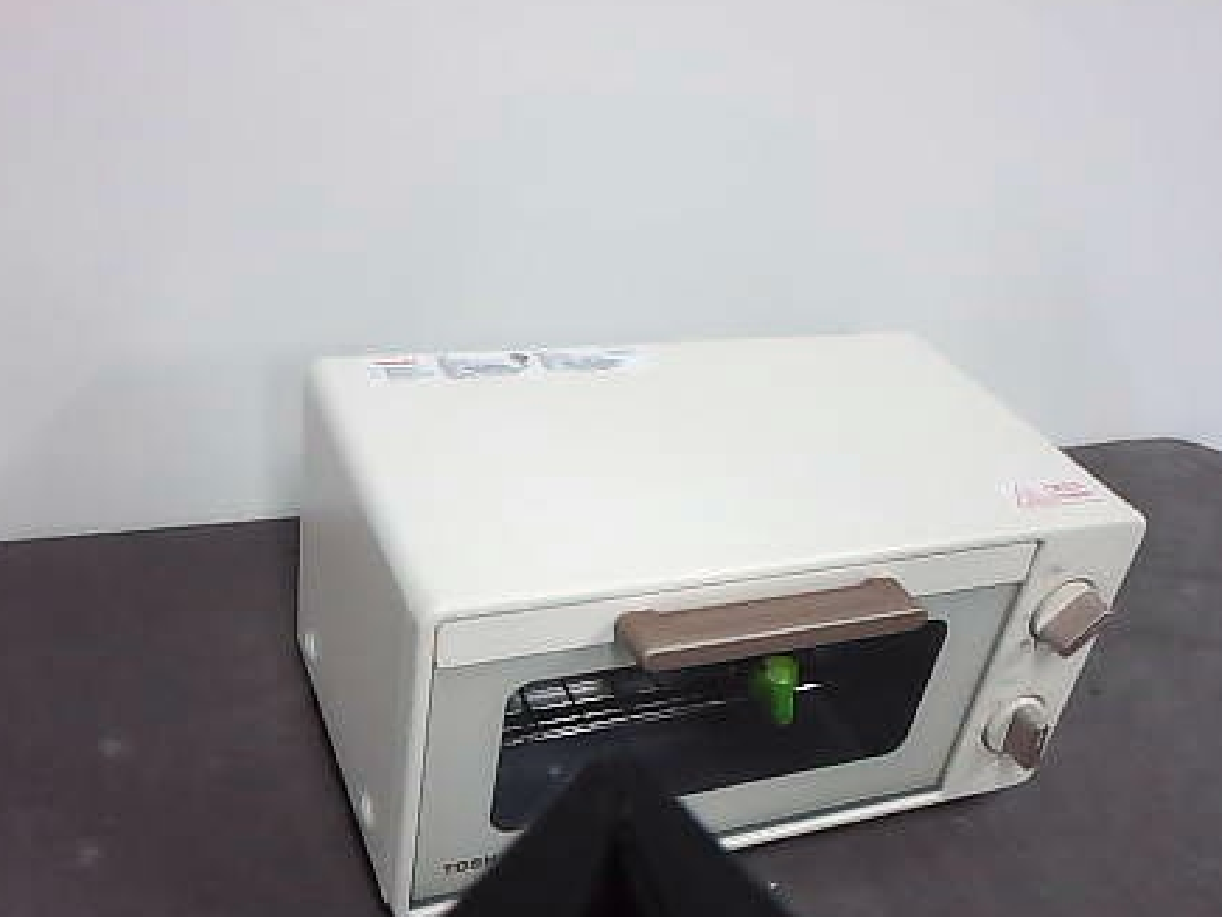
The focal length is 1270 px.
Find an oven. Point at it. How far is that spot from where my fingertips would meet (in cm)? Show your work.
Where the fingertips would meet: at (622, 851), depth ≈ 12.3 cm
Oven: at (704, 472), depth ≈ 58.5 cm
Forward = object depth - fingertip depth = 58.5 - 12.3 = 46.2 cm
Right of the fingertips ≈ 4.2 cm
Down from the fingertips ≈ -6.3 cm
Total distance = √(forward² + right² + down²) = √(46.2² + 4.2² + (-6.3)²) = 46.8 cm
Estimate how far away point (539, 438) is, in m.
0.59
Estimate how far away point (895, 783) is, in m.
0.67
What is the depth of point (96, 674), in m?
0.72
